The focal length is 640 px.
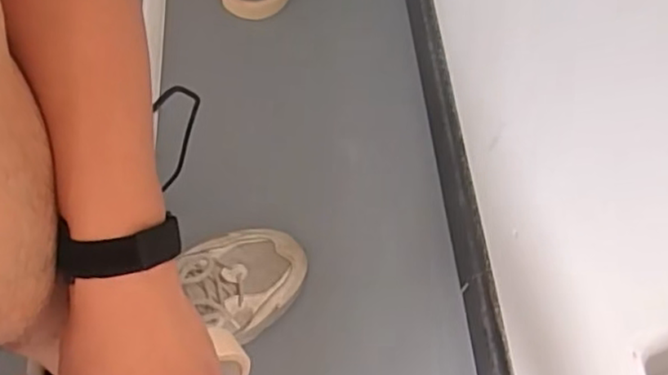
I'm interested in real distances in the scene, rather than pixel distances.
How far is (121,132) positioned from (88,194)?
37 mm

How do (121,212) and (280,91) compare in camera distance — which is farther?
(280,91)

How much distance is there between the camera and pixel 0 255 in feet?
0.920

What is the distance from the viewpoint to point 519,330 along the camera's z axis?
1.927 ft

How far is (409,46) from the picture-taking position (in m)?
0.986

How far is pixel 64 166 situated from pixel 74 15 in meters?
0.078

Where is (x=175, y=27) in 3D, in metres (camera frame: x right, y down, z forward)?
(-0.272, -0.275, 1.069)

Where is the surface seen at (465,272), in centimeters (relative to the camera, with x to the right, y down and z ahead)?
(13.3, 8.6, 67.5)

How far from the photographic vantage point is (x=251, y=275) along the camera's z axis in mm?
633

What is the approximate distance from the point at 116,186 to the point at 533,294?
1.272 feet

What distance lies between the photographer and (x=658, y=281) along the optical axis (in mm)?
509

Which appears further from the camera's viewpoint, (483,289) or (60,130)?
(483,289)

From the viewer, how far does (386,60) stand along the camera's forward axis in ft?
3.283

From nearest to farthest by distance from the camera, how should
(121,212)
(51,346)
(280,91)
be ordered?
1. (121,212)
2. (51,346)
3. (280,91)

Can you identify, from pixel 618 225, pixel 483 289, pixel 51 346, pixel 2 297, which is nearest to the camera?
pixel 2 297

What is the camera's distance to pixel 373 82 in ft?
3.339

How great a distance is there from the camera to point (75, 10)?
0.998 feet

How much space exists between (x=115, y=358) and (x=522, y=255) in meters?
0.366

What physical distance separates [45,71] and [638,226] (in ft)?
1.444

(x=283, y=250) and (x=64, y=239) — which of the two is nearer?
(x=64, y=239)

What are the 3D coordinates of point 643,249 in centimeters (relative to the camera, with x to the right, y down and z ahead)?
(23.6, 4.7, 51.5)

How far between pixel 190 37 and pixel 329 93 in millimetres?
264

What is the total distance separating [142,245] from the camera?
0.350 m
